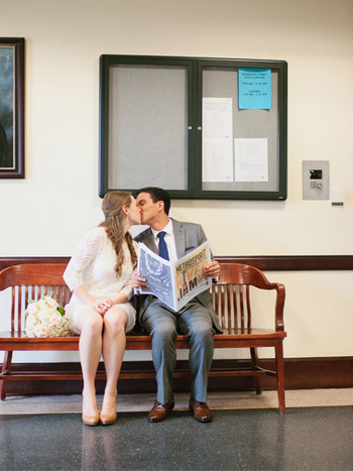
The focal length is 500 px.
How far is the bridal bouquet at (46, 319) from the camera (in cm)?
277.0
